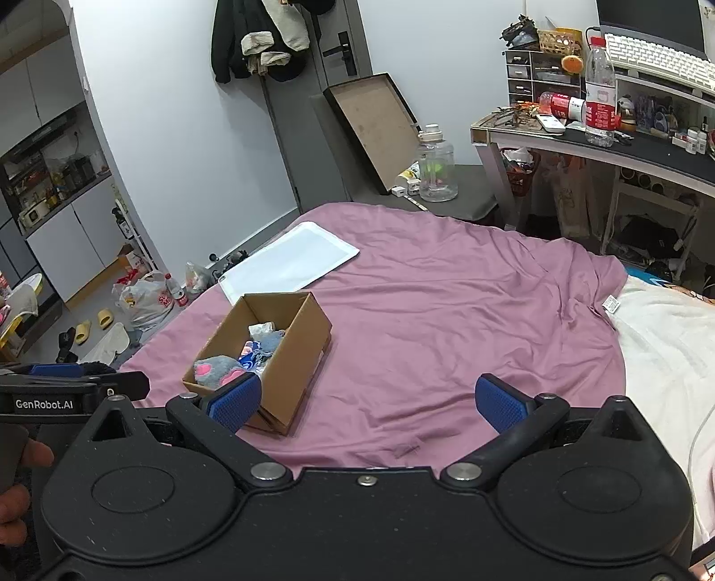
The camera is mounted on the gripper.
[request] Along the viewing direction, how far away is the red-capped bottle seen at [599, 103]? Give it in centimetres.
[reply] 42
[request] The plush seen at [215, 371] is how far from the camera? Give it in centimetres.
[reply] 44
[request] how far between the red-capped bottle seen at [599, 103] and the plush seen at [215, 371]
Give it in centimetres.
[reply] 79
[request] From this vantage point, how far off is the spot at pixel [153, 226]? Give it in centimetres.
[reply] 139
